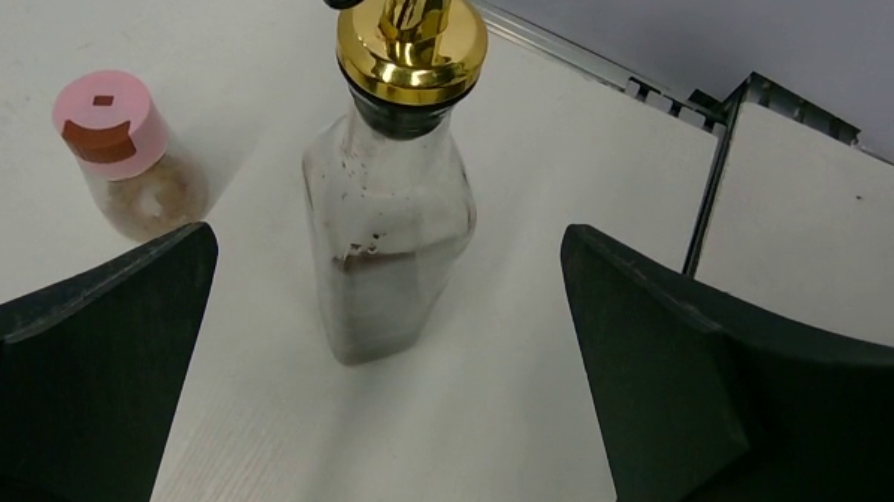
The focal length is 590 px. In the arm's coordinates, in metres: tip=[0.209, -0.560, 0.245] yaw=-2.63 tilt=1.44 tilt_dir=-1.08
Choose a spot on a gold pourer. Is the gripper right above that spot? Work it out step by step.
Gold pourer: at (413, 41)
Going straight down, the gripper lands at: (346, 399)
Gap right in the image ≈ 0.000 m
Gap up in the image ≈ 0.025 m
Image right, in the arm's axes = (cos(yaw), sin(yaw)) = (cos(-2.63), sin(-2.63)) = (-0.872, -0.490)
Image up, in the arm's axes = (-sin(yaw), cos(yaw)) = (0.490, -0.872)
Move = gap right × image right + gap up × image up = 0.000 × (-0.872, -0.490) + 0.025 × (0.490, -0.872) = (0.012, -0.022) m
New position = tip + move = (0.209, -0.560) + (0.012, -0.022) = (0.221, -0.582) m
Length of the move = √(0.012² + (-0.022)²) = 0.025 m
Lined up (within 0.02 m)? 0.025 ≥ 0.02, so no
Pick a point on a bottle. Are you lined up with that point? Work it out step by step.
Bottle: at (148, 186)
Going straight down, the gripper lands at: (346, 399)
Gap right in the image ≈ -0.118 m
Gap up in the image ≈ 0.097 m
Image right, in the arm's axes = (cos(yaw), sin(yaw)) = (cos(-2.63), sin(-2.63)) = (-0.872, -0.490)
Image up, in the arm's axes = (-sin(yaw), cos(yaw)) = (0.490, -0.872)
Move = gap right × image right + gap up × image up = -0.118 × (-0.872, -0.490) + 0.097 × (0.490, -0.872) = (0.150, -0.027) m
New position = tip + move = (0.209, -0.560) + (0.150, -0.027) = (0.359, -0.587) m
Length of the move = √(0.150² + (-0.027)²) = 0.152 m
Lined up (within 0.02 m)? 0.152 ≥ 0.02, so no
